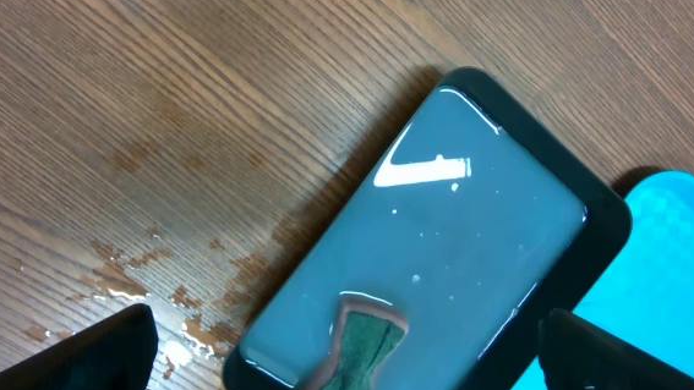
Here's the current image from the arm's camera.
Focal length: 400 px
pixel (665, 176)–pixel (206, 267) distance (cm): 36.9
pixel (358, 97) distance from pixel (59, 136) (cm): 20.0
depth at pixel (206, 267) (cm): 28.6
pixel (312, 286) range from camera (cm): 29.5
